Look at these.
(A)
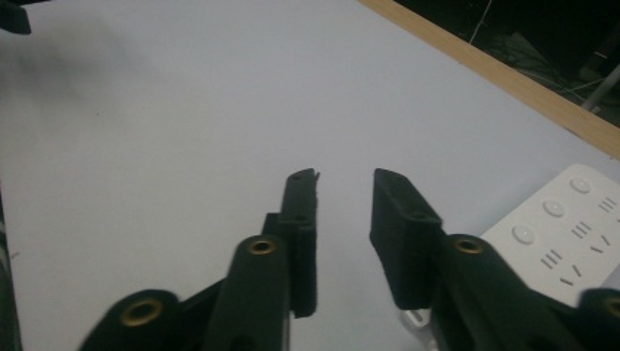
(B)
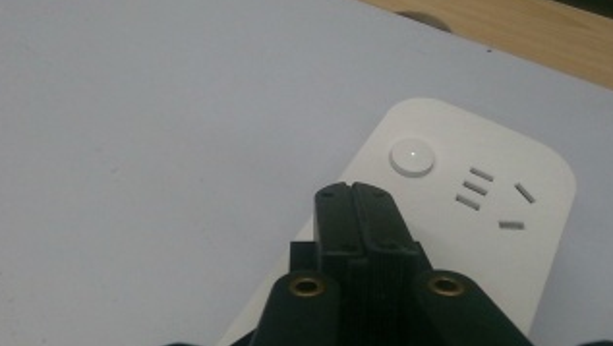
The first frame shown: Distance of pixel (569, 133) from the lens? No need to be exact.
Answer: Close to 34 cm.
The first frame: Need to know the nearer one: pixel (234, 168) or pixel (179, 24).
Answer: That's pixel (234, 168).
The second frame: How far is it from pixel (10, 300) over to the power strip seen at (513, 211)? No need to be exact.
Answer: That's roughly 17 cm.
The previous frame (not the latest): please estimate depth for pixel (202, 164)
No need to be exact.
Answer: About 28 cm from the camera.
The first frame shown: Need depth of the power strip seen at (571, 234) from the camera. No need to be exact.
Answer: 23 cm.
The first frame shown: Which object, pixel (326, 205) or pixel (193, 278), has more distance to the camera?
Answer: pixel (326, 205)
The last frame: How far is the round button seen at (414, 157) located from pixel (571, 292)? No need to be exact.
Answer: It's about 8 cm.
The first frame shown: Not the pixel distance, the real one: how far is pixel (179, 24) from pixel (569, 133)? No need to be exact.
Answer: It comes to 50 cm.
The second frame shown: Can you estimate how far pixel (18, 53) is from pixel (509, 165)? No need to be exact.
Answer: Looks like 23 cm.
